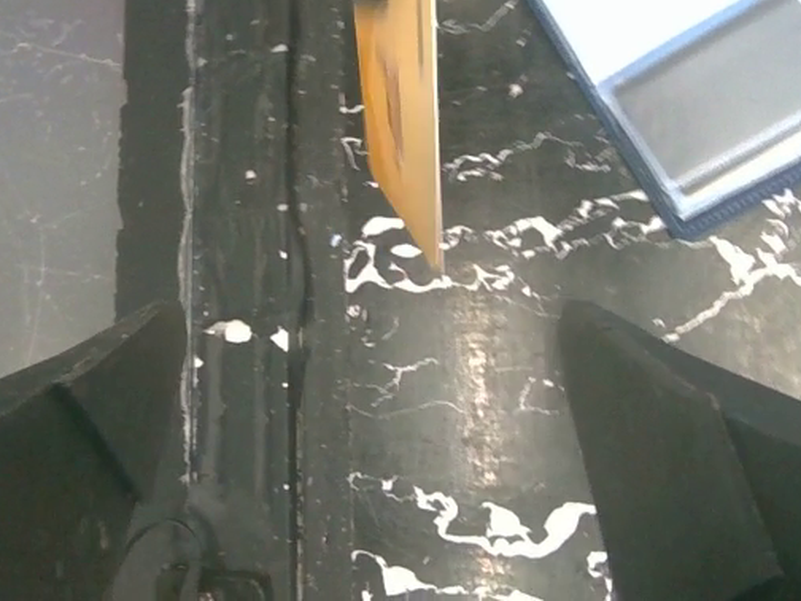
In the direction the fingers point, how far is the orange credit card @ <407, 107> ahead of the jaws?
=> 48 millimeters
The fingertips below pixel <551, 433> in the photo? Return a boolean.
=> False
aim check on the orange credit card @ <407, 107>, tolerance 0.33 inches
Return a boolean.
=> False
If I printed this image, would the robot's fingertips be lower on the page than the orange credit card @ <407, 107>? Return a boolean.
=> True
